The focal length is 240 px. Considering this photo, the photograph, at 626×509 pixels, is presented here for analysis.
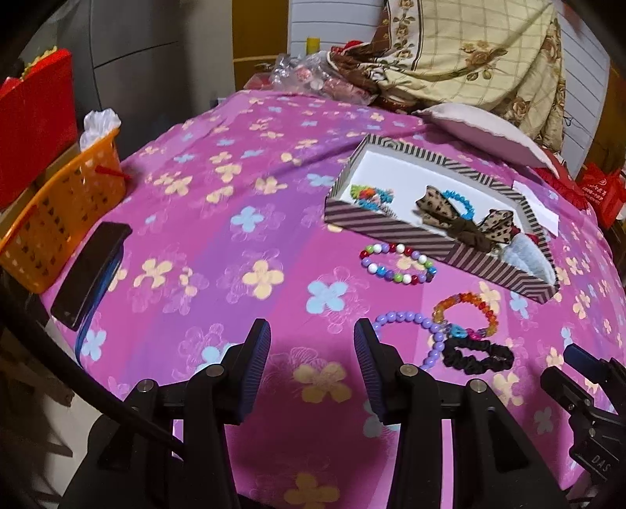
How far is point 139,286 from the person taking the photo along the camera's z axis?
0.21 m

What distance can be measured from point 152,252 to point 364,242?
0.25 metres

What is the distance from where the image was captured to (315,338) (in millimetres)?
192

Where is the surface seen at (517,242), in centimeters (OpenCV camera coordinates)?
(25.7, -2.6, 22.0)

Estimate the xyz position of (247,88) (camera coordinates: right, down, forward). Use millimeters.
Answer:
(-269, -715, 773)

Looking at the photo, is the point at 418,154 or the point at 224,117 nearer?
the point at 418,154

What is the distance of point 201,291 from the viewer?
21.3 cm

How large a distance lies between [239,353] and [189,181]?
309mm

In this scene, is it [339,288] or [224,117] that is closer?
[339,288]

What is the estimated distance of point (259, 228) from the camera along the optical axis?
0.27 m

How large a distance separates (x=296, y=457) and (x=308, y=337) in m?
0.10

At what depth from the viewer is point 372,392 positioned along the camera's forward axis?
81mm

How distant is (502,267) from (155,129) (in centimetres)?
142.5

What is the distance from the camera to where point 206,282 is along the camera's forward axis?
0.721ft

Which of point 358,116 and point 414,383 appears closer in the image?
point 414,383

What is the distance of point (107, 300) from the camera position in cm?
19.5

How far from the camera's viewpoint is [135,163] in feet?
1.27

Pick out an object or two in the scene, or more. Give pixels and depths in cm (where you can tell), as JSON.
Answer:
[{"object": "multicolour bead bracelet", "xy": [397, 263]}, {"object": "orange basket", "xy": [59, 219]}, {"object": "black case", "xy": [92, 270]}, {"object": "black scrunchie", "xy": [477, 354], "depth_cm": 17.8}, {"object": "orange-rainbow bracelet", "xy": [466, 313]}, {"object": "purple bead bracelet", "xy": [411, 325]}]
